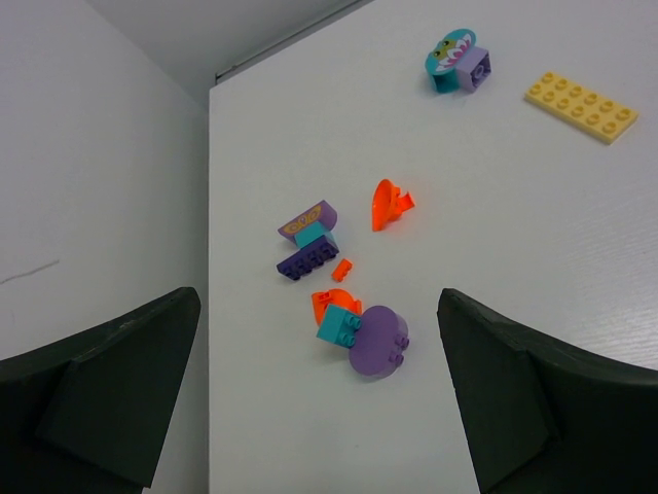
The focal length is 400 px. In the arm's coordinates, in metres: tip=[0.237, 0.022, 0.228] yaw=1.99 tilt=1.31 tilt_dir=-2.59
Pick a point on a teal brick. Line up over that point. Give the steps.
Teal brick: pixel (339, 326)
Where the gripper would land: (446, 366)
Offset right in the image ≈ -0.075 m
Offset up in the image ≈ 0.030 m
Image right, in the arm's axes = (cos(yaw), sin(yaw)) = (cos(1.99), sin(1.99)) = (-0.407, 0.913)
Image up, in the arm's axes = (-sin(yaw), cos(yaw)) = (-0.913, -0.407)
Move = offset right × image right + offset up × image up = -0.075 × (-0.407, 0.913) + 0.030 × (-0.913, -0.407) = (0.003, -0.081) m
Target = tip + move = (0.237, 0.022) + (0.003, -0.081) = (0.240, -0.059) m
Length of the move = √(0.003² + (-0.081)²) = 0.081 m
Already lined up (within 0.02 m)? 0.081 ≥ 0.02, so no
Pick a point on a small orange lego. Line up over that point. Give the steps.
Small orange lego: pixel (389, 205)
Where the gripper would land: (446, 366)
Offset right in the image ≈ -0.040 m
Offset up in the image ≈ 0.165 m
Image right, in the arm's axes = (cos(yaw), sin(yaw)) = (cos(1.99), sin(1.99)) = (-0.407, 0.913)
Image up, in the arm's axes = (-sin(yaw), cos(yaw)) = (-0.913, -0.407)
Move = offset right × image right + offset up × image up = -0.040 × (-0.407, 0.913) + 0.165 × (-0.913, -0.407) = (-0.134, -0.104) m
Target = tip + move = (0.237, 0.022) + (-0.134, -0.104) = (0.103, -0.082) m
Length of the move = √((-0.134)² + (-0.104)²) = 0.170 m
Already lined up (within 0.02 m)? 0.170 ≥ 0.02, so no
